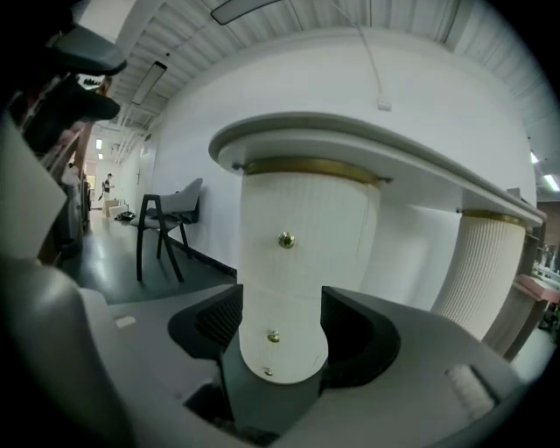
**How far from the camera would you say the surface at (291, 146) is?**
roughly 16.9 cm

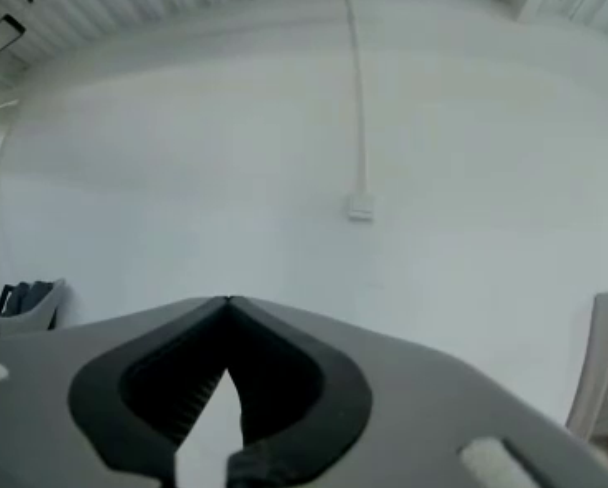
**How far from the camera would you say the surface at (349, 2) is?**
roughly 92.9 cm

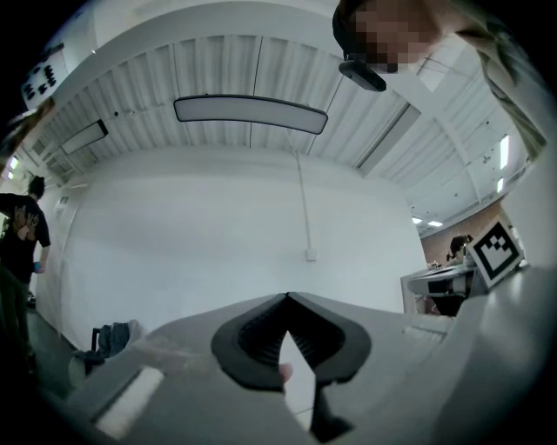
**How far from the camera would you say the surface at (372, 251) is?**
roughly 114.9 cm

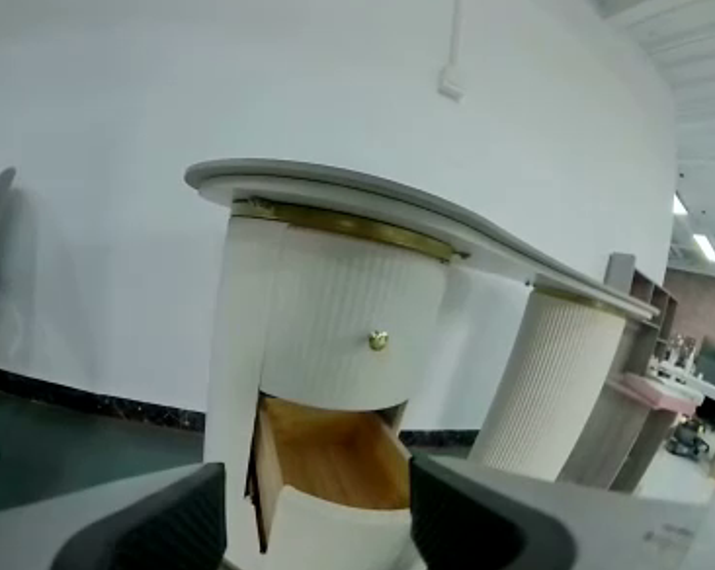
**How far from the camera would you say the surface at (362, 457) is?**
roughly 50.0 cm

